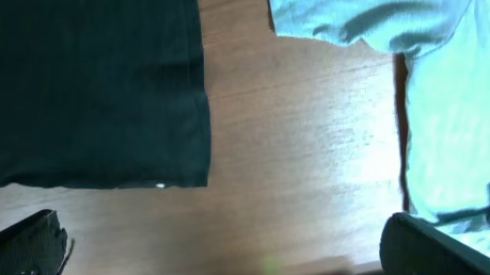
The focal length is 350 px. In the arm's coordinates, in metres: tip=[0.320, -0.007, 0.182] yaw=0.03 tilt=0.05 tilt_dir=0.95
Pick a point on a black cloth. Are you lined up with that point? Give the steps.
Black cloth: pixel (46, 96)
Spot straight below the gripper: (215, 54)
Error right in the picture: about -0.138 m
Error up in the picture: about -0.035 m
Picture right, in the arm's axes = (cos(yaw), sin(yaw)) = (cos(0.03), sin(0.03)) = (1.000, 0.030)
Picture up, in the arm's axes = (-sin(yaw), cos(yaw)) = (-0.030, 1.000)
Move = error right * picture right + error up * picture up = -0.138 * (1.000, 0.030) + (-0.035) * (-0.030, 1.000) = (-0.137, -0.039) m
New position = tip + move = (0.320, -0.007) + (-0.137, -0.039) = (0.183, -0.046) m
Length of the move = sqrt((-0.137)^2 + (-0.039)^2) = 0.142 m
Lined up (within 0.02 m)? 0.142 >= 0.02, so no
